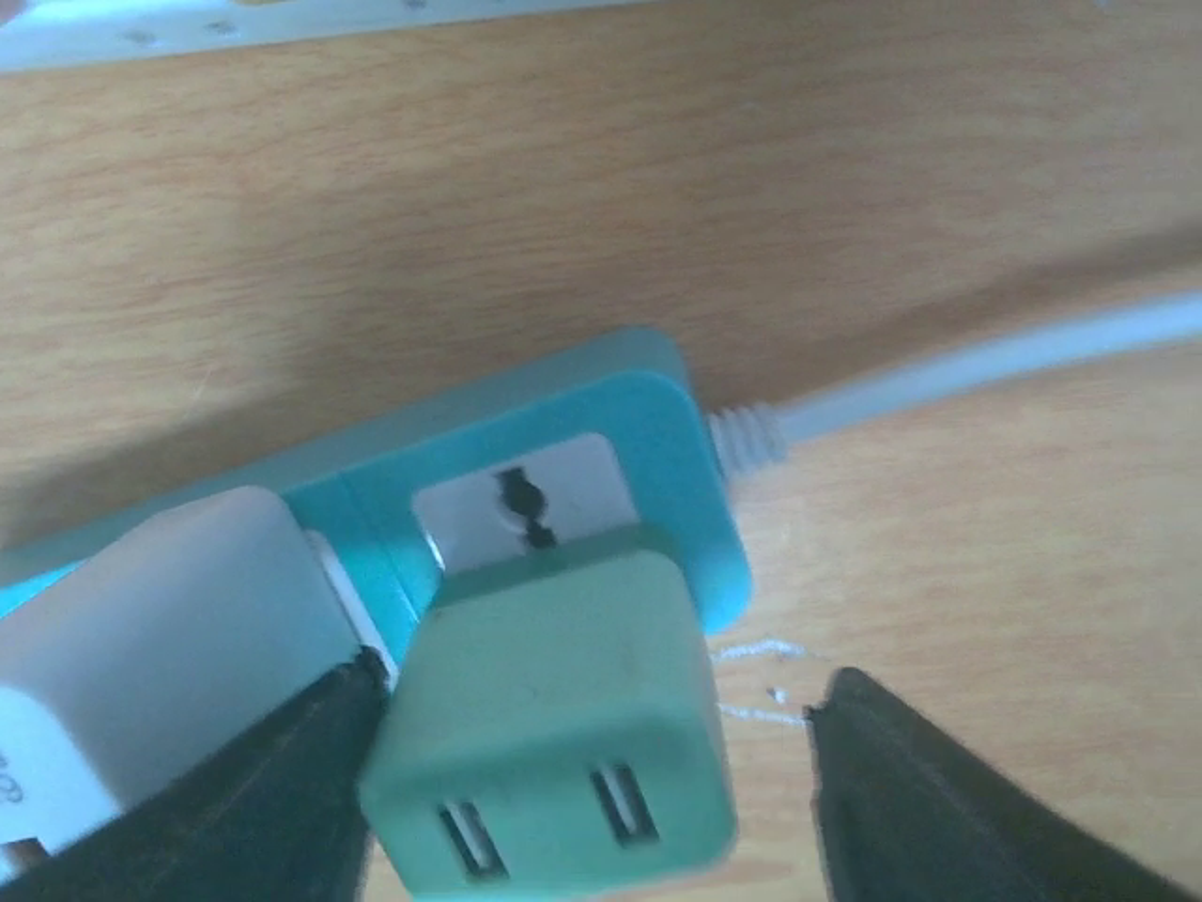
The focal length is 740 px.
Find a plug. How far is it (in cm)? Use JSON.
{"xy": [549, 760], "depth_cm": 7.7}
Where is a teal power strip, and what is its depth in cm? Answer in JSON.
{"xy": [348, 483], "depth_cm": 11.6}
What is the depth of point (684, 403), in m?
0.11
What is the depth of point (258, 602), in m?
0.10
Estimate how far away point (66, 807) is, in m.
0.07
